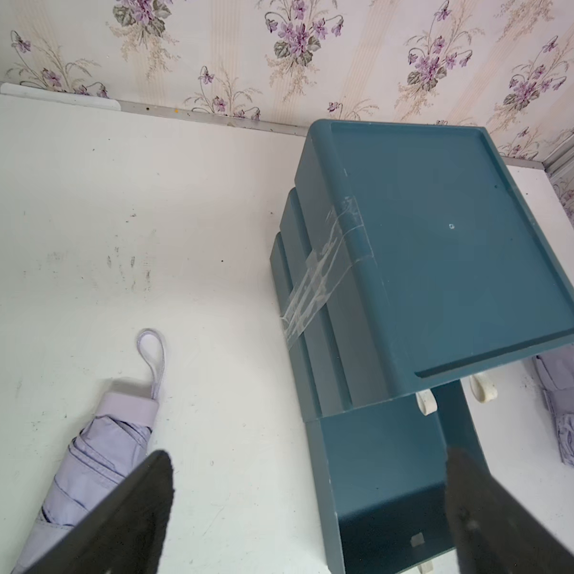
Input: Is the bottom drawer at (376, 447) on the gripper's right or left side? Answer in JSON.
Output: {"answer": "right"}
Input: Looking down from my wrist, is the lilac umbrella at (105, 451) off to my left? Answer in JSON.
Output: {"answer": true}
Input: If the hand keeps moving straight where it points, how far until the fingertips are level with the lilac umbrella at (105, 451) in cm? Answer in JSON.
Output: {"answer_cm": 13.6}
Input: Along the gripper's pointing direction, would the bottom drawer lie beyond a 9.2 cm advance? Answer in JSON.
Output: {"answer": true}
